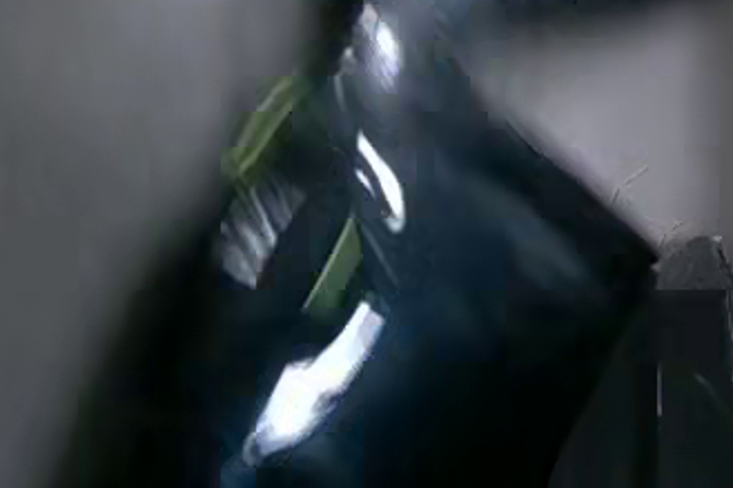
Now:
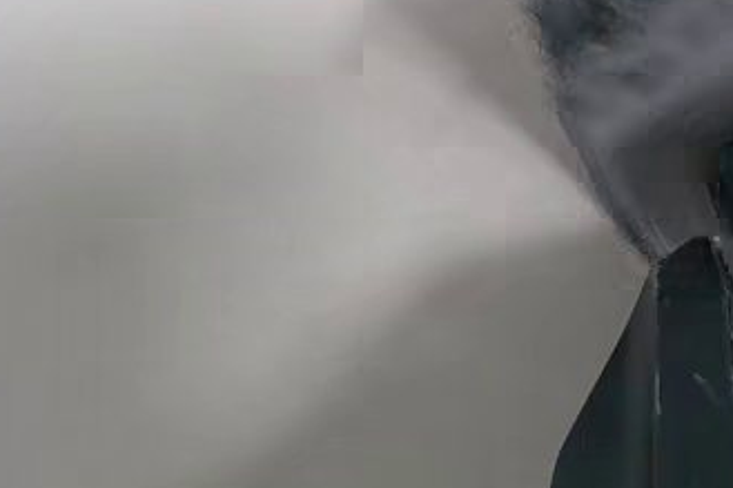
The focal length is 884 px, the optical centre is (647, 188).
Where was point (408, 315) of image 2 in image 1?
out of view
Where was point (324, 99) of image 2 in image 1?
out of view
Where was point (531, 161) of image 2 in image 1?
out of view
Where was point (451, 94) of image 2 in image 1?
out of view
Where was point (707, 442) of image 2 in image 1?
on the gripper
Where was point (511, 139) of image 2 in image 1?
out of view
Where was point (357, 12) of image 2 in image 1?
out of view
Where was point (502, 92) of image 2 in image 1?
out of view
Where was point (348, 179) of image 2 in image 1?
out of view
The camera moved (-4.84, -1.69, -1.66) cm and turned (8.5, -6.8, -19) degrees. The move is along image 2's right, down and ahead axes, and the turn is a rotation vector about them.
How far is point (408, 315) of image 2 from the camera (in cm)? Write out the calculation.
Same point in image 1: out of view, so can't triangulate
Estimated depth ≈ 11.1 cm
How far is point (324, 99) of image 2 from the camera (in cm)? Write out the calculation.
Same point in image 1: out of view, so can't triangulate
Estimated depth ≈ 12.1 cm
